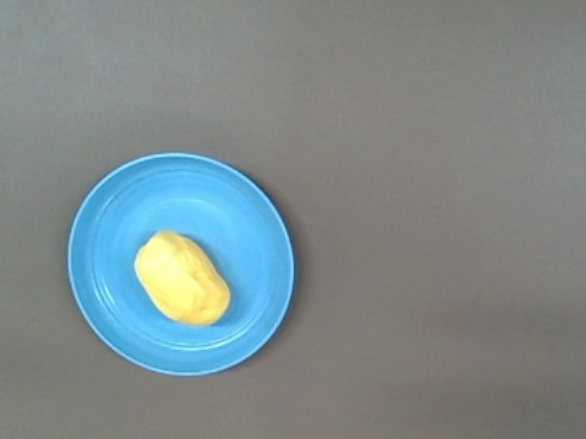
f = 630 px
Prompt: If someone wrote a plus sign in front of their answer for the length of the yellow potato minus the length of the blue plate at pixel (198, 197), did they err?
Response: yes

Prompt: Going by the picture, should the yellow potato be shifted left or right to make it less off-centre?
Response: right

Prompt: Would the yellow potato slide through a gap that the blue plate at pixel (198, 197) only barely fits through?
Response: yes

